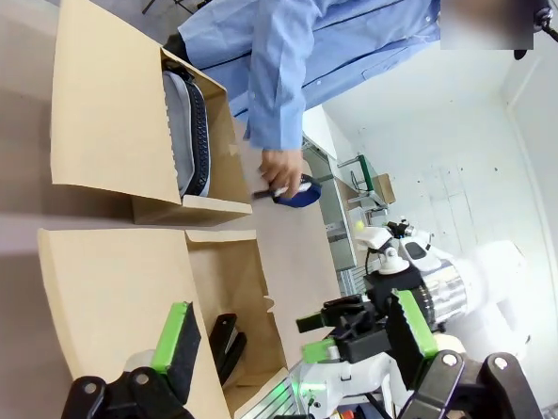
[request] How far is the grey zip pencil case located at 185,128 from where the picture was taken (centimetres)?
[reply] Maybe 45.5 centimetres.
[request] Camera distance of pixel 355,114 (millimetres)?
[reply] Somewhere near 3377 millimetres.
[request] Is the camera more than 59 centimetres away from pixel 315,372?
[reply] yes
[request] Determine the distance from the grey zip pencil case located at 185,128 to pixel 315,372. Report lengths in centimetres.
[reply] approx 86.8 centimetres
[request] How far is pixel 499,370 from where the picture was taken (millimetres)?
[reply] About 77 millimetres from the camera.
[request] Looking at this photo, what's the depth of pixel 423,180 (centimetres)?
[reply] Approximately 330.2 centimetres.
